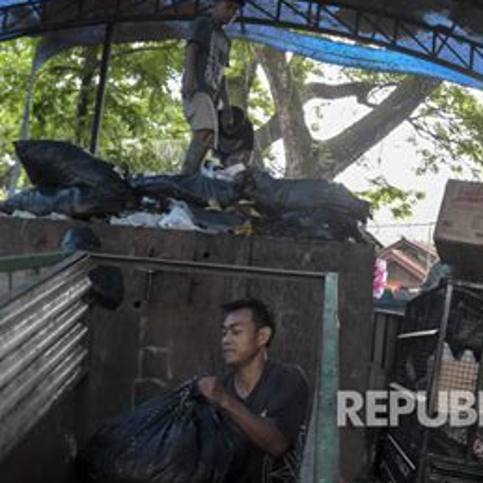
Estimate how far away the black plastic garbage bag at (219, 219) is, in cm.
427.7
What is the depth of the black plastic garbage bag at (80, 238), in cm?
364.7
